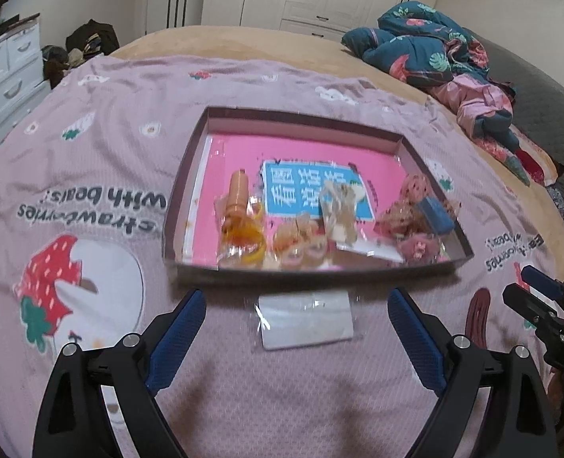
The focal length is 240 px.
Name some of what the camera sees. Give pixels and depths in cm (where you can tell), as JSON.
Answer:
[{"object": "dark red flat hair clip", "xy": [479, 311], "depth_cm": 19.4}, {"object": "orange spiral hair tie", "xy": [244, 235]}, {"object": "blue block", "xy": [435, 212], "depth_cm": 21.4}, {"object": "shallow box tray", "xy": [185, 164], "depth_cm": 21.5}, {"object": "white card", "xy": [306, 323], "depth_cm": 16.7}, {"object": "pink scrunchie", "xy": [411, 196], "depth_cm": 24.9}]

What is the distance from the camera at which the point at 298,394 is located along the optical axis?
0.459 feet

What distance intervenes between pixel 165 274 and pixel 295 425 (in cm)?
15.2

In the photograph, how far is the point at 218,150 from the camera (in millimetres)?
285

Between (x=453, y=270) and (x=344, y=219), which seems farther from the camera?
(x=453, y=270)

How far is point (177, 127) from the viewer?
0.29 meters

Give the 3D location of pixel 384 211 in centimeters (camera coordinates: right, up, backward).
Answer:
(11.9, 2.1, -26.7)

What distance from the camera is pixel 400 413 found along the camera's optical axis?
5.24 inches

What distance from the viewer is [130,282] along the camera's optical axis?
0.17 m

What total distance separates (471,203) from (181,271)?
0.42 metres

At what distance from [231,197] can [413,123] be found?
0.47 meters

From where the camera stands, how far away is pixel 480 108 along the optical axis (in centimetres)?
55.6

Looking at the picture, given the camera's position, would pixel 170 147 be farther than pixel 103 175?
Yes

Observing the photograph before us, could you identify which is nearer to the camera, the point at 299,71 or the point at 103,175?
the point at 103,175

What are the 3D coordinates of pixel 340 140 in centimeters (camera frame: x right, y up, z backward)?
(8.6, 13.1, -33.8)

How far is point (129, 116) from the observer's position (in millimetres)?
289

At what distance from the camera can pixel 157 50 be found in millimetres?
598

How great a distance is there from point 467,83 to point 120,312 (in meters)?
1.18
